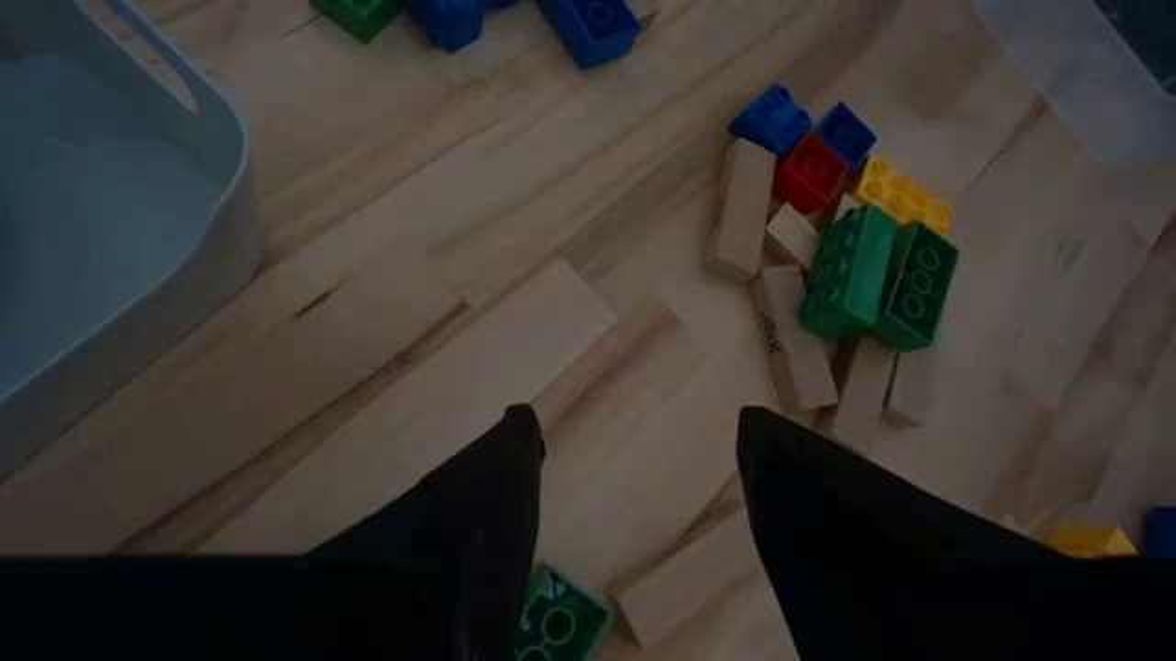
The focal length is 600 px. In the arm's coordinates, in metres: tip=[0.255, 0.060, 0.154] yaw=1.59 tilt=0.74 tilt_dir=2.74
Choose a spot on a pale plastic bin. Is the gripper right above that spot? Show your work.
Pale plastic bin: pixel (129, 228)
Going straight down, the gripper lands at: (487, 489)
Error right in the picture ≈ -0.146 m
Error up in the picture ≈ 0.096 m
Picture right, in the arm's axes = (cos(yaw), sin(yaw)) = (cos(1.59), sin(1.59)) = (-0.019, 1.000)
Picture up, in the arm's axes = (-sin(yaw), cos(yaw)) = (-1.000, -0.019)
Move = error right · picture right + error up · picture up = -0.146 · (-0.019, 1.000) + 0.096 · (-1.000, -0.019) = (-0.093, -0.148) m
New position = tip + move = (0.255, 0.060) + (-0.093, -0.148) = (0.162, -0.088) m
Distance to move = √((-0.093)² + (-0.148)²) = 0.175 m
Lined up (within 0.02 m)? 0.175 ≥ 0.02, so no
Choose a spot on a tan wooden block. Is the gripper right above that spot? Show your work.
Tan wooden block: pixel (745, 190)
Going straight down, the gripper lands at: (487, 489)
Error right in the picture ≈ 0.124 m
Error up in the picture ≈ 0.155 m
Picture right, in the arm's axes = (cos(yaw), sin(yaw)) = (cos(1.59), sin(1.59)) = (-0.019, 1.000)
Picture up, in the arm's axes = (-sin(yaw), cos(yaw)) = (-1.000, -0.019)
Move = error right · picture right + error up · picture up = 0.124 · (-0.019, 1.000) + 0.155 · (-1.000, -0.019) = (-0.157, 0.121) m
New position = tip + move = (0.255, 0.060) + (-0.157, 0.121) = (0.098, 0.181) m
Distance to move = √((-0.157)² + 0.121²) = 0.198 m
Lined up (within 0.02 m)? 0.198 ≥ 0.02, so no
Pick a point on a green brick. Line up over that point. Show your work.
Green brick: pixel (838, 309)
Going straight down, the gripper lands at: (487, 489)
Error right in the picture ≈ 0.153 m
Error up in the picture ≈ 0.082 m
Picture right, in the arm's axes = (cos(yaw), sin(yaw)) = (cos(1.59), sin(1.59)) = (-0.019, 1.000)
Picture up, in the arm's axes = (-sin(yaw), cos(yaw)) = (-1.000, -0.019)
Move = error right · picture right + error up · picture up = 0.153 · (-0.019, 1.000) + 0.082 · (-1.000, -0.019) = (-0.085, 0.151) m
New position = tip + move = (0.255, 0.060) + (-0.085, 0.151) = (0.170, 0.211) m
Distance to move = √((-0.085)² + 0.151²) = 0.173 m
Lined up before moving (within 0.02 m)? 0.173 ≥ 0.02, so no
